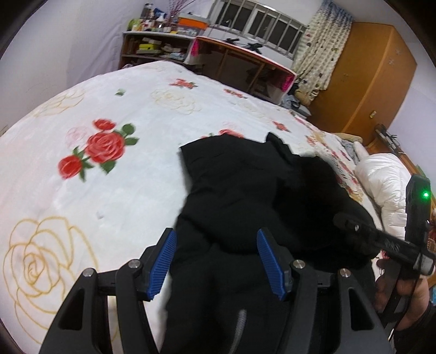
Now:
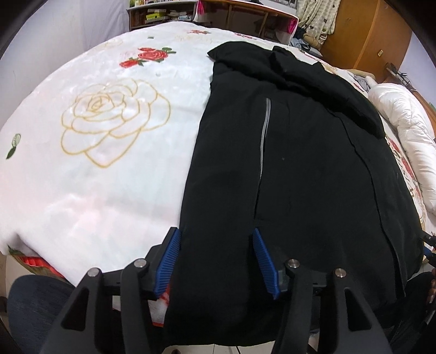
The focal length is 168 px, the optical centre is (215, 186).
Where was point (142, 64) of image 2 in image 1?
[84, 174]
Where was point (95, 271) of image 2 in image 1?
on the gripper
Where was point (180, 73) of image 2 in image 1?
[131, 217]
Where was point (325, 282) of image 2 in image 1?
on the gripper
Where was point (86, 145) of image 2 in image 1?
out of view
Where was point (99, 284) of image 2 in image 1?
on the gripper
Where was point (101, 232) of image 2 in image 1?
out of view
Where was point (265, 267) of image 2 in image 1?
on the gripper
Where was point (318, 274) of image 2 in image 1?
on the gripper
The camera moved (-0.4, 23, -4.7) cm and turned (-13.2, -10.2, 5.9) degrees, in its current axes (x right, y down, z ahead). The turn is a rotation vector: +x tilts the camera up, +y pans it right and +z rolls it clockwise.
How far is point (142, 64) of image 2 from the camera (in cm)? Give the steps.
Same point in image 1: (84, 174)
Lens distortion: too large to triangulate
Estimated depth ≈ 27.9 cm
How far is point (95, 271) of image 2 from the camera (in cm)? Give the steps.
Same point in image 1: it moves with the camera, so can't triangulate
Estimated depth ≈ 6.1 cm
